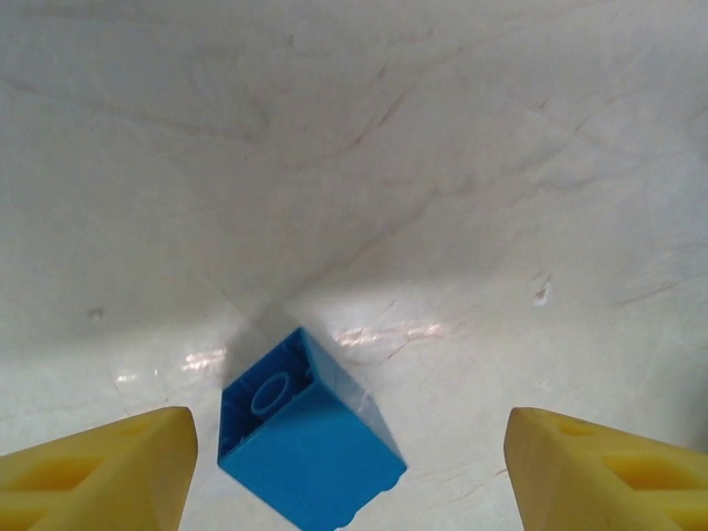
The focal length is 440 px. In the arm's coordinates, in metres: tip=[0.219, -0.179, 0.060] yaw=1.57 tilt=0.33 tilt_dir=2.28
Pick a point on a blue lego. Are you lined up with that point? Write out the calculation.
Blue lego: at (305, 439)
Going straight down, the gripper lands at: (339, 405)
Error right in the picture ≈ -0.008 m
Error up in the picture ≈ -0.008 m
Picture right, in the arm's axes = (cos(yaw), sin(yaw)) = (cos(1.57), sin(1.57)) = (0.001, 1.000)
Picture up, in the arm's axes = (-sin(yaw), cos(yaw)) = (-1.000, 0.001)
Move = error right · picture right + error up · picture up = -0.008 · (0.001, 1.000) + (-0.008) · (-1.000, 0.001) = (0.008, -0.008) m
New position = tip + move = (0.219, -0.179) + (0.008, -0.008) = (0.227, -0.187) m
Length of the move = √(0.008² + (-0.008)²) = 0.011 m
Lined up (within 0.02 m)? 0.011 < 0.02, so yes
